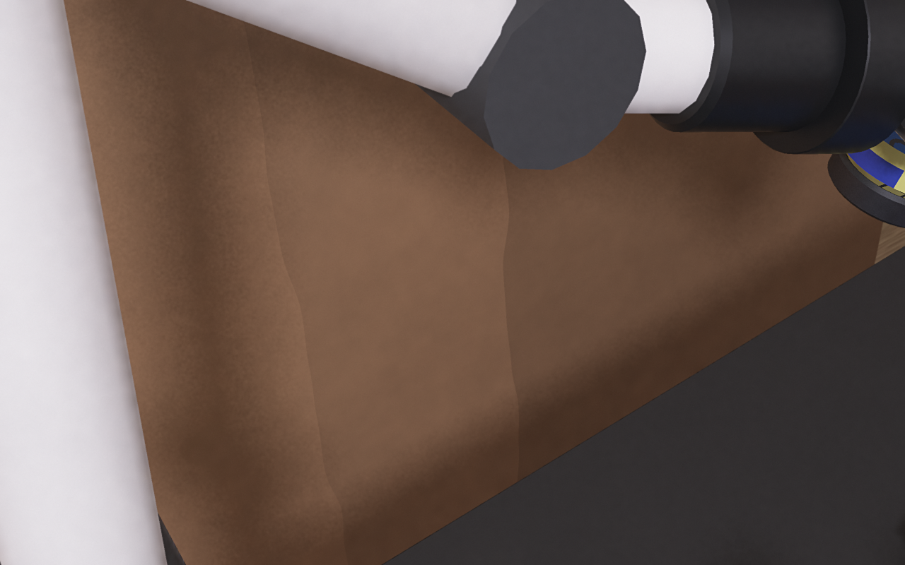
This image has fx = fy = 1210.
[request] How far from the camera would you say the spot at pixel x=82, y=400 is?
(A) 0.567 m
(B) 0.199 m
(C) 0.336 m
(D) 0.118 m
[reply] C
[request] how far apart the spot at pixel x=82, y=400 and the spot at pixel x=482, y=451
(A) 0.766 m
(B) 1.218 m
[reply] A
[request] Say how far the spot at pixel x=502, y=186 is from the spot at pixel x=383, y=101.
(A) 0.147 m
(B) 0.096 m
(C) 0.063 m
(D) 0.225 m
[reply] A
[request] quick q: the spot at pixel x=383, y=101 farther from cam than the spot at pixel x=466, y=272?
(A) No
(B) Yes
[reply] A
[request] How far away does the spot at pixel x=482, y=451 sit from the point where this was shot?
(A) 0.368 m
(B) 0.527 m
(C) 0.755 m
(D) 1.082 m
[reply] D
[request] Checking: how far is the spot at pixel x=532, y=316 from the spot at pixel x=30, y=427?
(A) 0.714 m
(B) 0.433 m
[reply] A
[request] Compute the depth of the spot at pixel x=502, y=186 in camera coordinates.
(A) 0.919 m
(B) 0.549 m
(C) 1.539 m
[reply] A
